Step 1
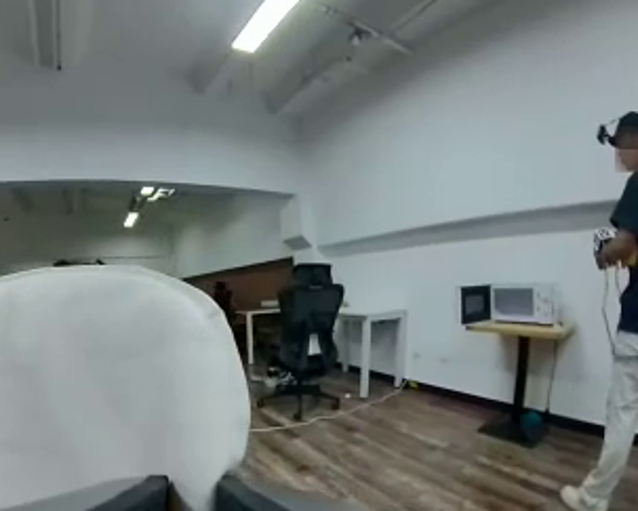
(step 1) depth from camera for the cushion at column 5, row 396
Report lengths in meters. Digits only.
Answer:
0.09
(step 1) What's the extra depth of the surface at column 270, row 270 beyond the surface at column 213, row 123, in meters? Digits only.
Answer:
1.41
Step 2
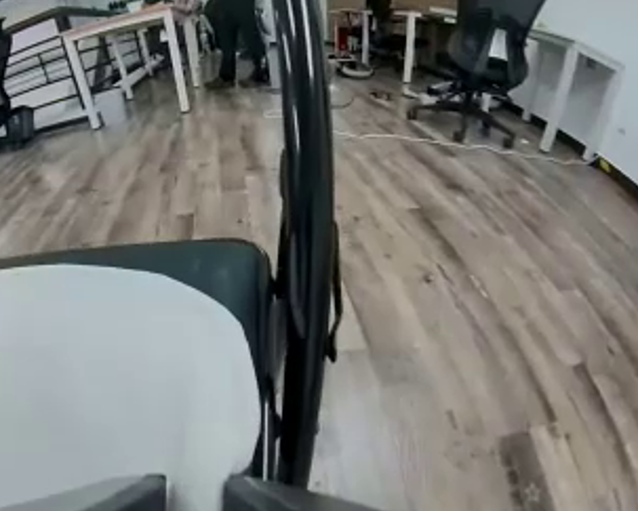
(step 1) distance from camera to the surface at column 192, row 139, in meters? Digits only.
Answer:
3.17
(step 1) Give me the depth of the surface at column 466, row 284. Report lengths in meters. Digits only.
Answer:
2.72
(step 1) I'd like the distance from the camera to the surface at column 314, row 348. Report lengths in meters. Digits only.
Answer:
2.34
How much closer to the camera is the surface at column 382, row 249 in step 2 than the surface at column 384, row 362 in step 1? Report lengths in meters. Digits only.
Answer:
2.29
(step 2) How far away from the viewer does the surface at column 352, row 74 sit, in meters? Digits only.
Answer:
3.29
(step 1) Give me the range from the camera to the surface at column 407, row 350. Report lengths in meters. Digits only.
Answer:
3.08
